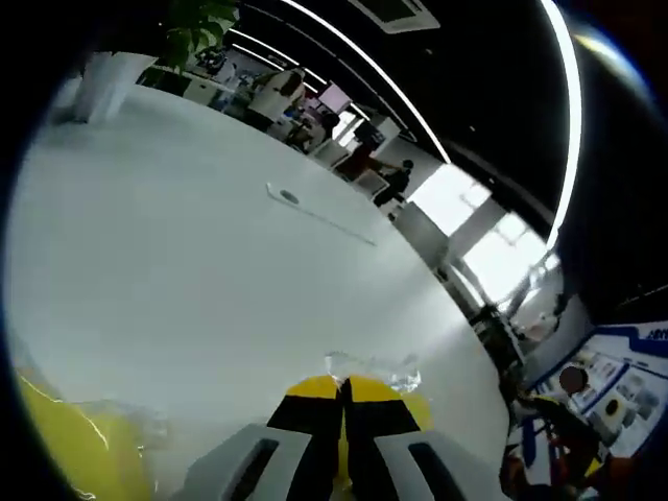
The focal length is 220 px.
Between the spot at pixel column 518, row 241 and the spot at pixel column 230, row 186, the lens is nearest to the spot at pixel column 230, row 186.
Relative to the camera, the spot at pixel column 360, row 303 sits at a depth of 28.5 cm.
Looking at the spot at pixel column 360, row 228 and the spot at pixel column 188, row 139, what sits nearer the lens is the spot at pixel column 188, row 139.
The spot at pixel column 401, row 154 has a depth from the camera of 546.1 cm.
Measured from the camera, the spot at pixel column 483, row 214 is 407.2 cm away.
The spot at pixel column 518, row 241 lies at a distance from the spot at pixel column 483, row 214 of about 99.9 cm.
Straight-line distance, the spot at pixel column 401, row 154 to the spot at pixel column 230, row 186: 634.8 cm.
